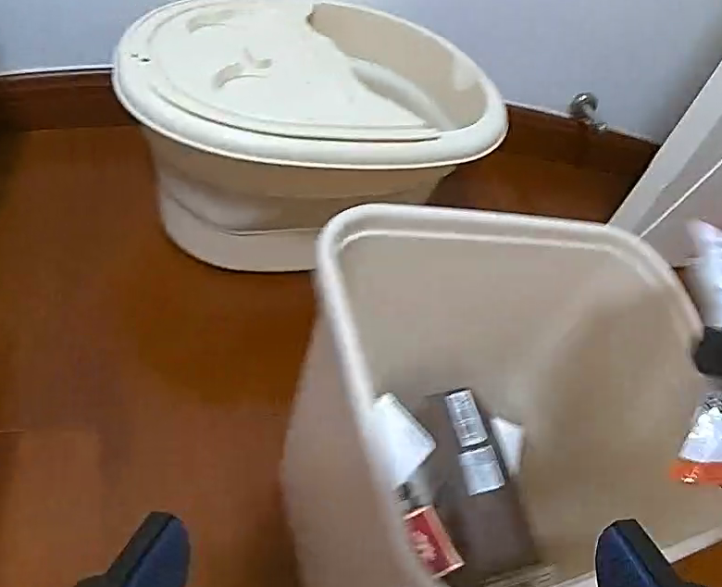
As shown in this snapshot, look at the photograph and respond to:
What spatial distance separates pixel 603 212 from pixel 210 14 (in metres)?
0.661

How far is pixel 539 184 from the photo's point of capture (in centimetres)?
85.1

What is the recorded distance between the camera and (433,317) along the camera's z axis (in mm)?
359

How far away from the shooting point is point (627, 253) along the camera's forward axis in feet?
1.154

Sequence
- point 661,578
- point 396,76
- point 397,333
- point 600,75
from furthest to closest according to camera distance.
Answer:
point 600,75
point 396,76
point 397,333
point 661,578

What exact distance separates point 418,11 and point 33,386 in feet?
2.007

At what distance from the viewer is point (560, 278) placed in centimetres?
36.1

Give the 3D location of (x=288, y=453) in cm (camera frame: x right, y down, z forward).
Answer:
(-5.5, 11.8, 41.4)

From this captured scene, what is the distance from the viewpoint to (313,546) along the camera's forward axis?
1.176ft

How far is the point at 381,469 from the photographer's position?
7.90 inches

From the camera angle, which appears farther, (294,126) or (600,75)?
(600,75)

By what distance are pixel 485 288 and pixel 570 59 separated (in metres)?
0.602

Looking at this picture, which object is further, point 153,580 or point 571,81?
point 571,81

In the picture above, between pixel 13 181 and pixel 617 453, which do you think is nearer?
pixel 617 453

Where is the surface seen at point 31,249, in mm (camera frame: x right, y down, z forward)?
(-341, -55, 522)

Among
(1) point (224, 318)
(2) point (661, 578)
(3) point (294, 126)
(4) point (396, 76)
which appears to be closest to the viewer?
(2) point (661, 578)

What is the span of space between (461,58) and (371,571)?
0.541 metres

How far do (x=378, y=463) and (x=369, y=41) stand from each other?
0.570 metres

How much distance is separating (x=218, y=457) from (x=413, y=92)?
1.508 ft

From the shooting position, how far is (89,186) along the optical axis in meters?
0.598

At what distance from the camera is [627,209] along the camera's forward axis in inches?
26.66

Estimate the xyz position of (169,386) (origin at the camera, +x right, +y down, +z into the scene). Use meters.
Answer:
(-0.166, 0.077, 0.471)

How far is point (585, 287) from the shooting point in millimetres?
373
